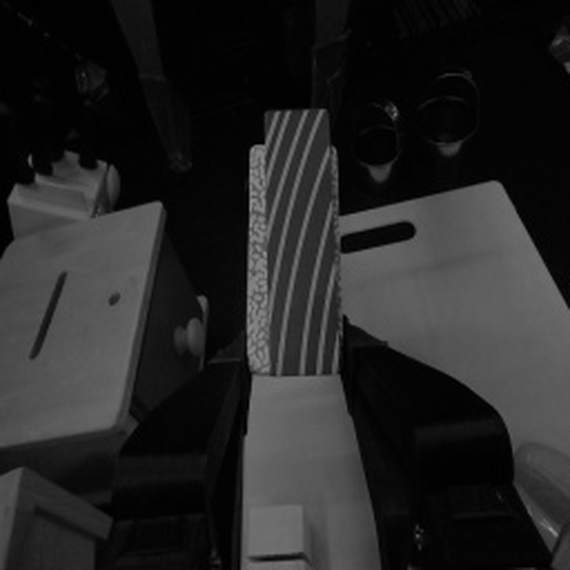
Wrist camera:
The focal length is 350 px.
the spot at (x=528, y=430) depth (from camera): 22.4 cm
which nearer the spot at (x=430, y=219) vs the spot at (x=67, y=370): the spot at (x=67, y=370)
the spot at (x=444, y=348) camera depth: 26.1 cm
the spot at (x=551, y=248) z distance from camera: 28.3 cm
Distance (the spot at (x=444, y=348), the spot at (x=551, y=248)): 11.7 cm
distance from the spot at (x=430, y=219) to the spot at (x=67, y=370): 29.8 cm
